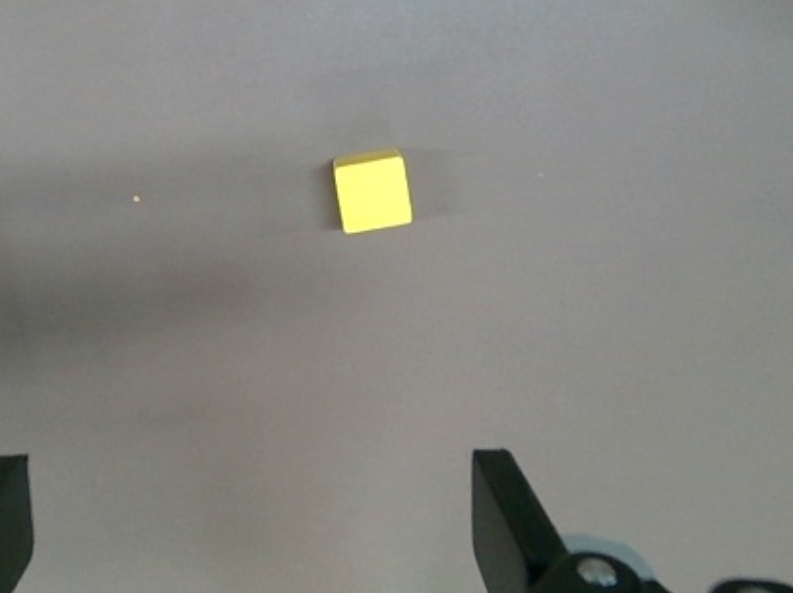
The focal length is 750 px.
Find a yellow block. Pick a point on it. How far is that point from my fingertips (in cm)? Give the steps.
Where the fingertips would meet: at (252, 466), depth ≈ 16.4 cm
Yellow block: at (371, 181), depth ≈ 53.5 cm
Ahead = object depth - fingertip depth = 53.5 - 16.4 = 37.1 cm
Right of the fingertips ≈ 6.0 cm
Down from the fingertips ≈ -6.8 cm
Distance = sqrt(ahead^2 + right^2 + down^2) = sqrt(37.1^2 + 6.0^2 + (-6.8)^2) = 38.2 cm
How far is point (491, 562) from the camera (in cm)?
13.3
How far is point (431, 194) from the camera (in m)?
0.58
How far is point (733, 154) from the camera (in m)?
0.57
